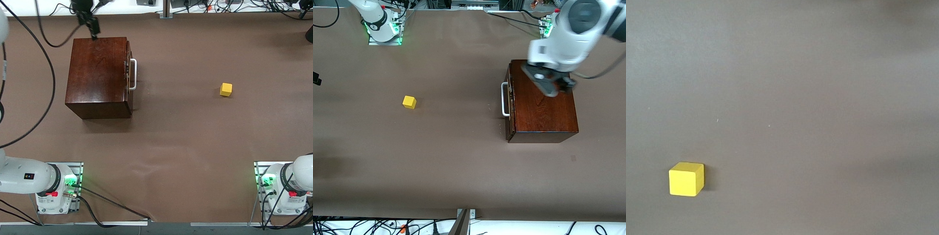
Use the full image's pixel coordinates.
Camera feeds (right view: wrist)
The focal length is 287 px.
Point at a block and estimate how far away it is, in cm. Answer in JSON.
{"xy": [686, 179], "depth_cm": 52.3}
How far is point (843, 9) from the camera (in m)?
0.493
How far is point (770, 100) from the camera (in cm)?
53.5
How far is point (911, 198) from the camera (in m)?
0.588
